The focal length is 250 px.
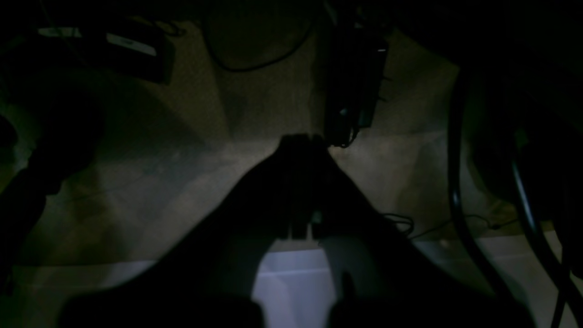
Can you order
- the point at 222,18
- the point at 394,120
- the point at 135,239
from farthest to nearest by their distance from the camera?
1. the point at 135,239
2. the point at 394,120
3. the point at 222,18

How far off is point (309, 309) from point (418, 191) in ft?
1.839

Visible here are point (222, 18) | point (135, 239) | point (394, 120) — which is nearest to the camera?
point (222, 18)

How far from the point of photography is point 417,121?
68.4 centimetres

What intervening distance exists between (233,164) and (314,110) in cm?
28.5

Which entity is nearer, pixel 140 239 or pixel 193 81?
pixel 193 81

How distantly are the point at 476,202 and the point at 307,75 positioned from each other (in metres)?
0.791

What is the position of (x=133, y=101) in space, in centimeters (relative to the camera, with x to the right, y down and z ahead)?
(-39.9, -15.9, 60.1)

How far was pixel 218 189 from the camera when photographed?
797 mm

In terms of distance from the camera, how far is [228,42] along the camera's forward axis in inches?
20.60

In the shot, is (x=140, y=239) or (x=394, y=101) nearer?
(x=394, y=101)

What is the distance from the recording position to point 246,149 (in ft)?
2.307

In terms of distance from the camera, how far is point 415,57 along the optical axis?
57.0 cm

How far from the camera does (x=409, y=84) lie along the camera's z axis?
0.613 meters

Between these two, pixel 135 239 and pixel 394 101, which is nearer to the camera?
pixel 394 101

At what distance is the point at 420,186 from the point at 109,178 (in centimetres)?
100.3

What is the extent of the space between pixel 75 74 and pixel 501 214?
56.04 inches

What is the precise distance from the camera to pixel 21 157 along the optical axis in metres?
0.697

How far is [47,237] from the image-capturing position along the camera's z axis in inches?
36.14

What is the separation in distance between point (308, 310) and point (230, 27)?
87.7 centimetres

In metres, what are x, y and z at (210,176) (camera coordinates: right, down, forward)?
(-0.264, 0.030, 0.762)

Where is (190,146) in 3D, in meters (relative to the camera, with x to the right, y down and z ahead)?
(-0.297, -0.055, 0.692)

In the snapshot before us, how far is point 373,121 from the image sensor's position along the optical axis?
681mm
